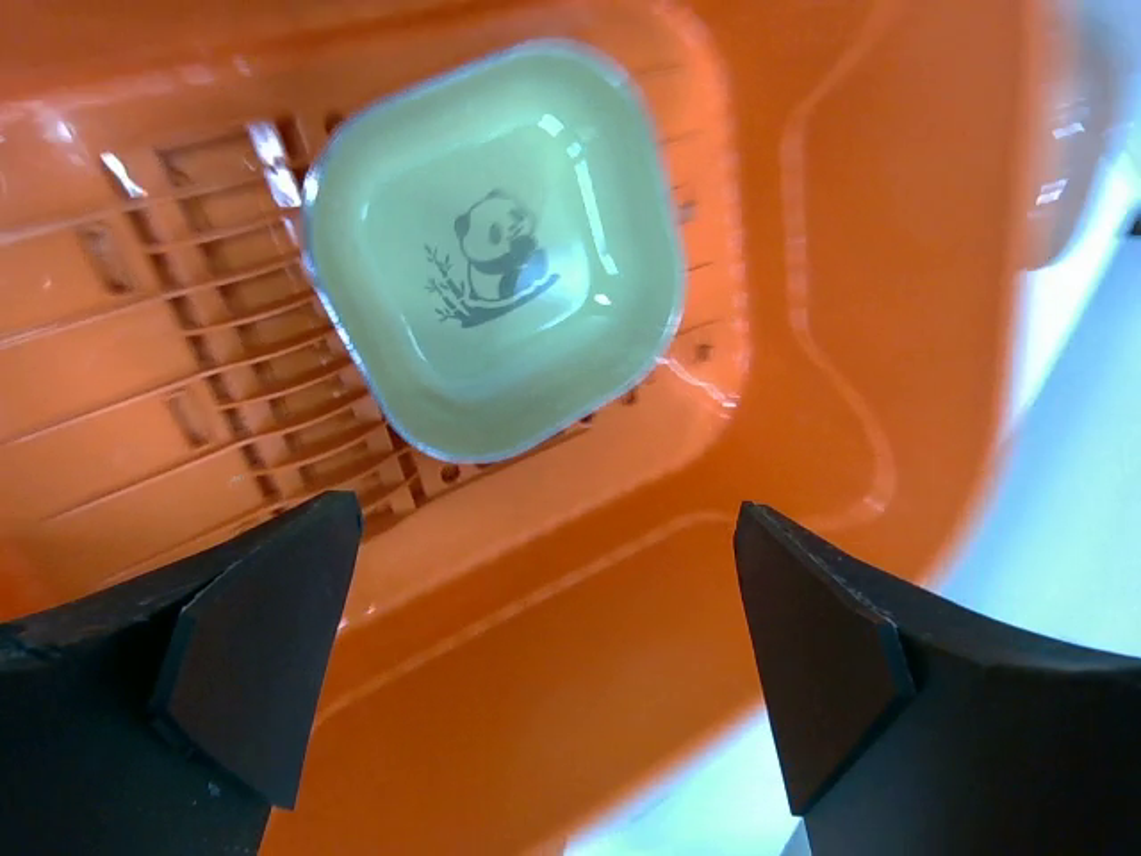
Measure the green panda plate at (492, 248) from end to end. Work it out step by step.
True size ≈ 14.6 cm
Endpoints: (432, 82), (574, 421)
Size in the image = √((574 - 432)² + (421 - 82)²) = 368 px
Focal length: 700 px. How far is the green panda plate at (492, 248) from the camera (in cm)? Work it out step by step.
Distance from the camera = focal length × true size / size in the image = 700 × 14.6 / 368 = 27.8 cm
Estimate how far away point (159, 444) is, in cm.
26.8
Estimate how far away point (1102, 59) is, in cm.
46.7
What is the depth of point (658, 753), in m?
0.25
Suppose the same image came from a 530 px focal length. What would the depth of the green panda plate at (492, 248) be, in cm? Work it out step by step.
Distance from the camera = focal length × true size / size in the image = 530 × 14.6 / 368 = 21.0 cm
